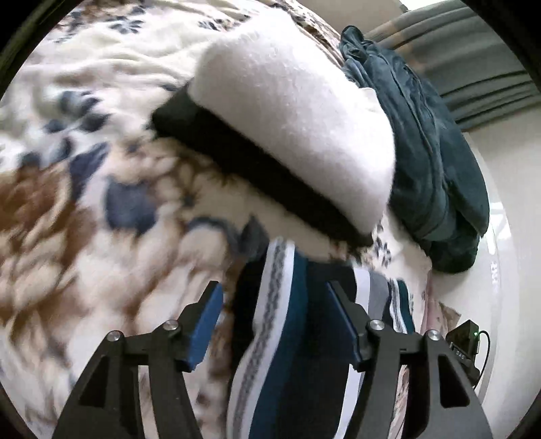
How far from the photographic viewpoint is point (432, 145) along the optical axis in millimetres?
315

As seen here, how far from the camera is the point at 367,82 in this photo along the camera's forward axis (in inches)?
14.31

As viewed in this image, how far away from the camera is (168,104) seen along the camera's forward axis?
0.421 ft

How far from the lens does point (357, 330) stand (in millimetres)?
74

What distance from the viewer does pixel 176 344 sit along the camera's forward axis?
0.065 metres

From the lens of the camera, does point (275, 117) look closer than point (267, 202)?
Yes

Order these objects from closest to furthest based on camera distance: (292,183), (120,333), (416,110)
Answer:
(120,333), (292,183), (416,110)

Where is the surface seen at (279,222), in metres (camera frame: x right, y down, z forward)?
(0.007, -0.006, 0.197)

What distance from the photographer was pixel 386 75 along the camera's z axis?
37.0cm

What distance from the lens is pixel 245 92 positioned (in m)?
0.113

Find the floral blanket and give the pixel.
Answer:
(84, 202)

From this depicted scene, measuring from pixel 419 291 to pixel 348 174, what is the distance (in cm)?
53.4

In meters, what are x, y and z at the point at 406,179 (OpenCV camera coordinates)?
(0.262, -0.096, 0.337)

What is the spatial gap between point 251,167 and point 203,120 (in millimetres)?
57

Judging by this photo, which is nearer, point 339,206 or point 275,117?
point 275,117

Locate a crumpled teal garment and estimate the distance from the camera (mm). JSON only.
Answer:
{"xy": [432, 151], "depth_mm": 314}

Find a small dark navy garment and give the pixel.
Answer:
(280, 320)

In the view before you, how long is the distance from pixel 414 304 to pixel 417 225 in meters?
0.231

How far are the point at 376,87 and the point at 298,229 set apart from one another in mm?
425

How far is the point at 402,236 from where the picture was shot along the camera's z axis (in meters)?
0.403
